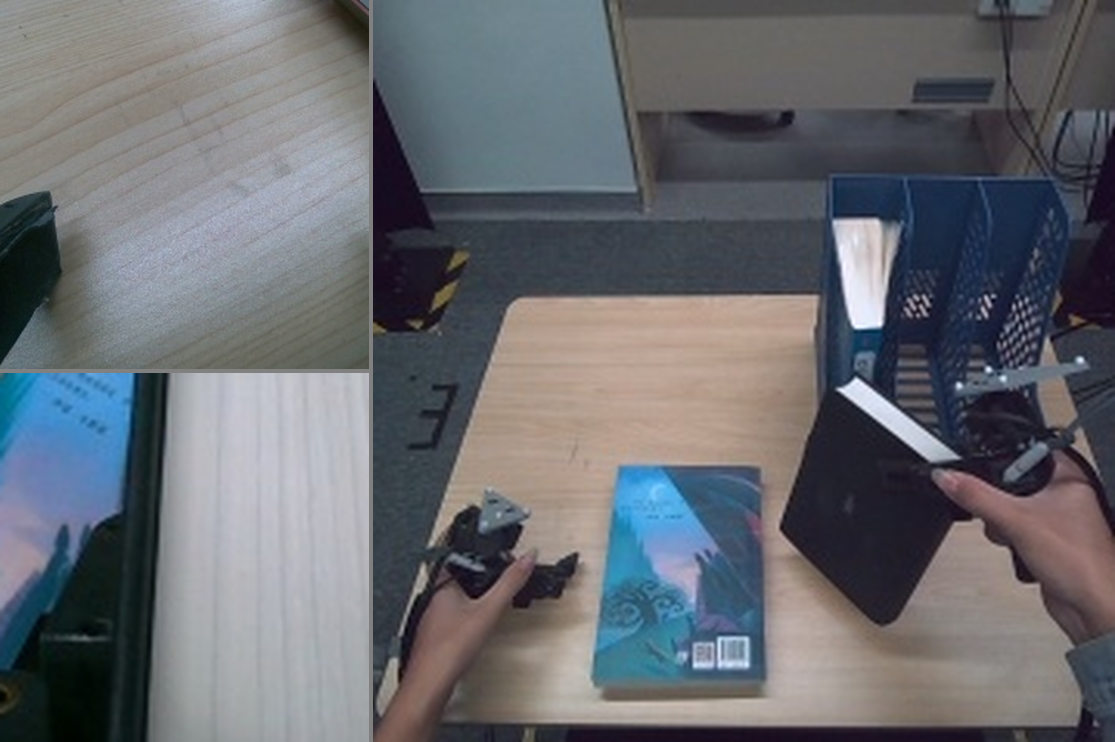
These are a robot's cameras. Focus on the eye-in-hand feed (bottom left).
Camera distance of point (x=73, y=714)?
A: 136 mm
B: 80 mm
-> B
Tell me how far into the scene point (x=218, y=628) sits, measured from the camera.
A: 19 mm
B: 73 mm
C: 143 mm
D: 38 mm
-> B
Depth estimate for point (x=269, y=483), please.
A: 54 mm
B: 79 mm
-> B
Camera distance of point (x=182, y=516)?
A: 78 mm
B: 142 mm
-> A
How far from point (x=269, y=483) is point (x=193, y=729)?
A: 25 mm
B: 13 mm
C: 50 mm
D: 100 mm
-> A
